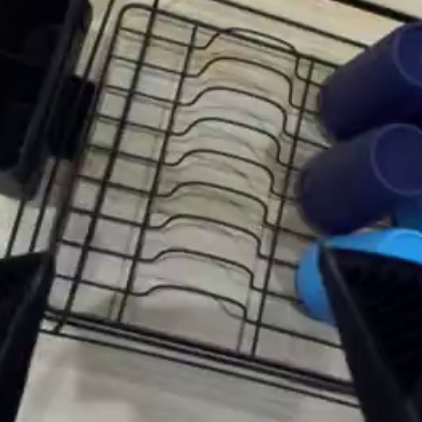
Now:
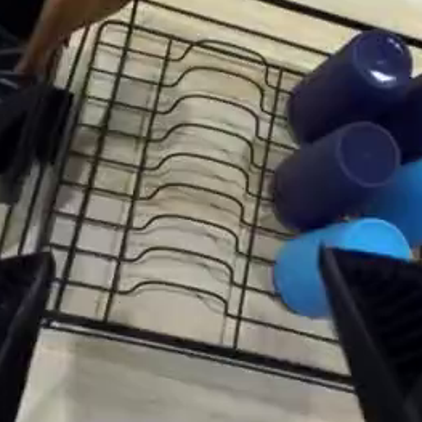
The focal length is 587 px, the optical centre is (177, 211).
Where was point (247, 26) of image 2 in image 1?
[278, 13]
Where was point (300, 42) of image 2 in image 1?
[335, 32]
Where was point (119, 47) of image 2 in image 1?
[141, 33]
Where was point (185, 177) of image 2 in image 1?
[207, 175]
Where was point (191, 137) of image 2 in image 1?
[215, 132]
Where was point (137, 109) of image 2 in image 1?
[158, 101]
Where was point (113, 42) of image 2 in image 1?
[135, 27]
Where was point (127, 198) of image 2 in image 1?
[145, 195]
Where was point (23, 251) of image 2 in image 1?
[35, 248]
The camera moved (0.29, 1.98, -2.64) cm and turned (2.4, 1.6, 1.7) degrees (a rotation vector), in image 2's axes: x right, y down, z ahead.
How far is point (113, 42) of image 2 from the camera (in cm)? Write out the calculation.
In image 1: (135, 27)
Lens distortion: small
Corrected for the turn = (135, 27) rotated by (-2.4, -1.6, -1.7) degrees = (114, 55)
Shift in y = 55 − 42 = 13 px
Pixels from centre = 55 − 211 = -156 px
Depth = (focal length × move down − pixels from centre × move ahead) ÷ shift = (587 × 1.98 − (-156) × (-2.64)) ÷ 13 = (1162.26 − 411.84) ÷ 13 = 750.42 ÷ 13 = 57.7 cm
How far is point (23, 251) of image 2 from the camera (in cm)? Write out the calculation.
In image 1: (35, 248)
Lens distortion: small
Corrected for the turn = (35, 248) rotated by (-2.4, -1.6, -1.7) degrees = (19, 278)
Shift in y = 278 − 251 = 27 px
Pixels from centre = 278 − 211 = 67 px
Depth = (focal length × move down − pixels from centre × move ahead) ÷ shift = (587 × 1.98 − 67 × (-2.64)) ÷ 27 = (1162.26 − (-176.88)) ÷ 27 = 1339.14 ÷ 27 = 49.6 cm
